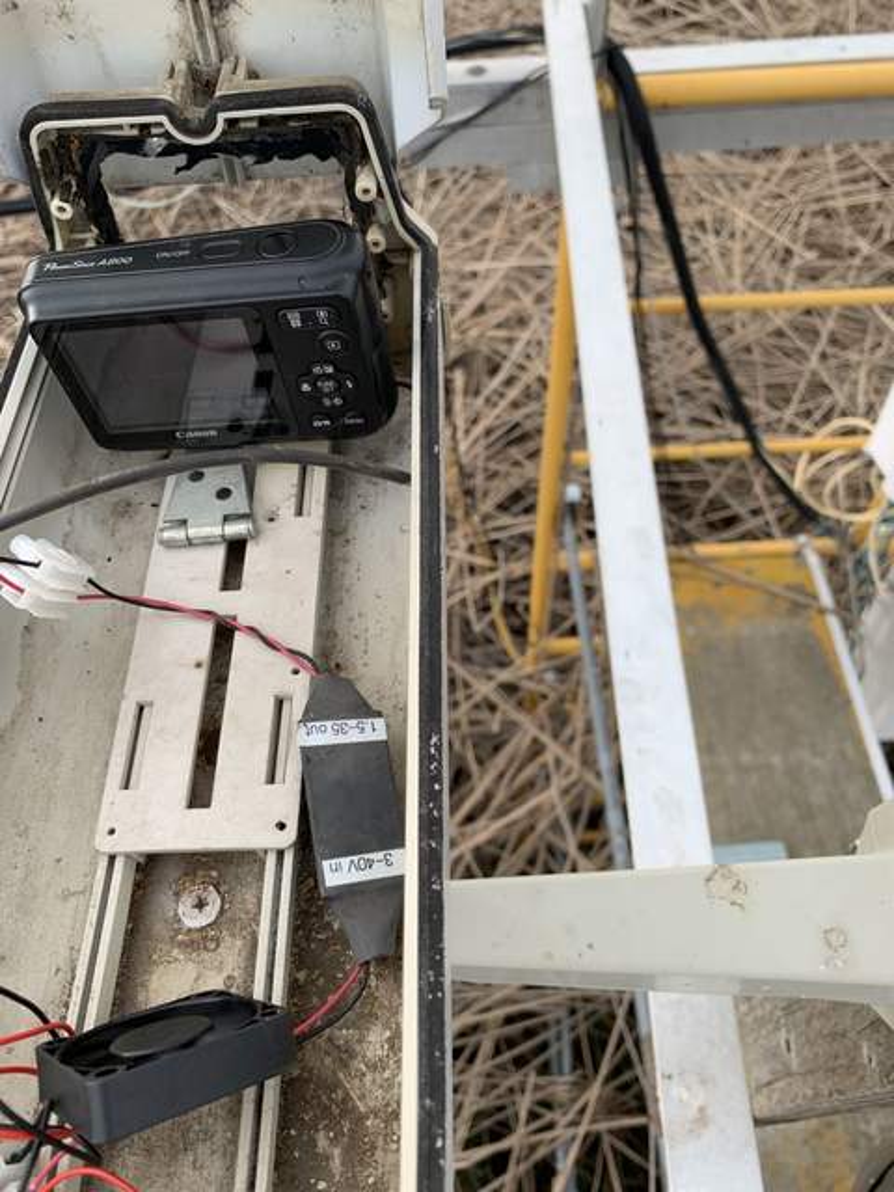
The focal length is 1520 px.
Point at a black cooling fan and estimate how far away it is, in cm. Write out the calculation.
Location: (162, 1062)
Endpoints: (41, 1097), (291, 1025)
Apparent size = √((291 - 41)² + (1097 - 1025)²) = 260 px
True size ≈ 5.7 cm
Distance from the camera = focal length · true size / apparent size = 1520 · 5.7 / 260 = 33.3 cm
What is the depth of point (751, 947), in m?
0.33
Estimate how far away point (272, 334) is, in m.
0.41
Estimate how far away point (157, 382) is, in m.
0.43
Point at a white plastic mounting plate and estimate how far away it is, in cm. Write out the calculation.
Location: (194, 680)
Endpoints: (168, 852), (287, 468)
Apparent size = √((287 - 168)² + (852 - 468)²) = 402 px
True size ≈ 10.8 cm
Distance from the camera = focal length · true size / apparent size = 1520 · 10.8 / 402 = 40.8 cm
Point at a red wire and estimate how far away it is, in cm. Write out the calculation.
Location: (211, 617)
Endpoints: (79, 596), (315, 667)
Apparent size = √((315 - 79)² + (667 - 596)²) = 246 px
True size ≈ 6.9 cm
Distance from the camera = focal length · true size / apparent size = 1520 · 6.9 / 246 = 42.6 cm
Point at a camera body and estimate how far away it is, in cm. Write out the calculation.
Location: (216, 336)
Endpoints: (30, 332), (384, 339)
Apparent size = √((384 - 30)² + (339 - 332)²) = 354 px
True size ≈ 9.6 cm
Distance from the camera = focal length · true size / apparent size = 1520 · 9.6 / 354 = 41.2 cm
